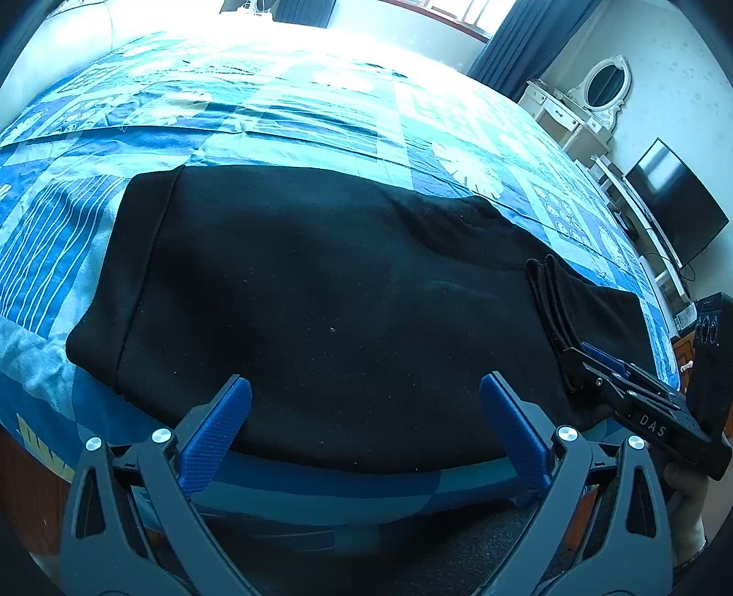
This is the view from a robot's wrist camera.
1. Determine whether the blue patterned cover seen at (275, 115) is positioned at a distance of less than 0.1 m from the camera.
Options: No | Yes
No
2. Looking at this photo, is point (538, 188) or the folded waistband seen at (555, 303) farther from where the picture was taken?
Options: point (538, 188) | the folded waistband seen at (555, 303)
point (538, 188)
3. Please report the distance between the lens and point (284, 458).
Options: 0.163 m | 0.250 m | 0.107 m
0.107 m
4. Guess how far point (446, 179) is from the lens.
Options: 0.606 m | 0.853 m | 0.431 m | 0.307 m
0.307 m
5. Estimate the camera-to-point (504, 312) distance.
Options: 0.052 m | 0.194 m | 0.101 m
0.194 m
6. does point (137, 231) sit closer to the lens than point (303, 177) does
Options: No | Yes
Yes
